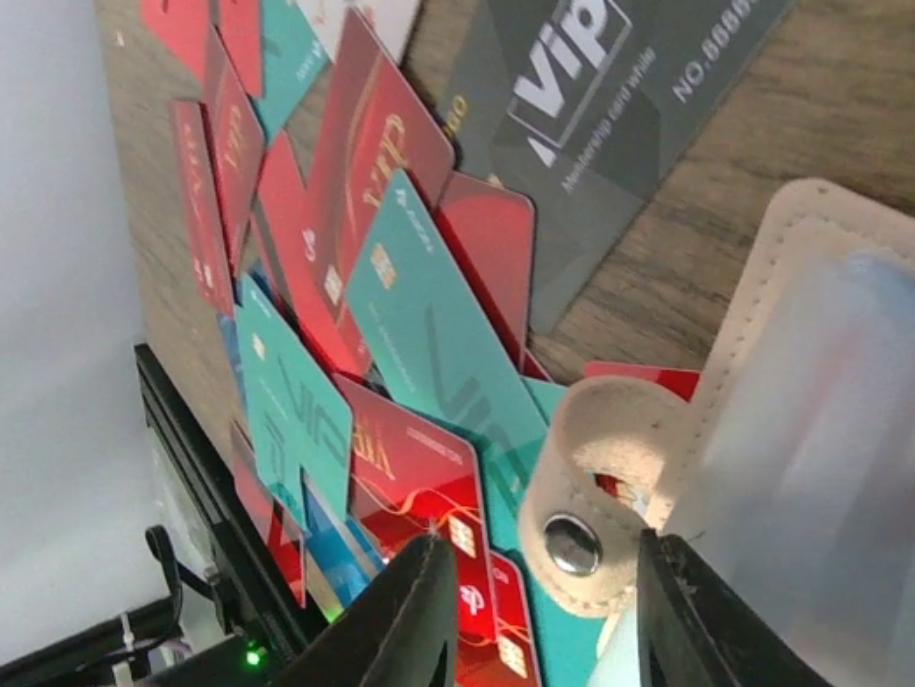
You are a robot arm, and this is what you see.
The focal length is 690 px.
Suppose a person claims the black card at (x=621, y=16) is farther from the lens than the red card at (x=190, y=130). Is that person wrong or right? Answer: wrong
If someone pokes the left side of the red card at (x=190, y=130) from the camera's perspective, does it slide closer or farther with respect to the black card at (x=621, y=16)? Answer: closer
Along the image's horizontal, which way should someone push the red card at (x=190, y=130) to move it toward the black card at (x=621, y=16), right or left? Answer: right
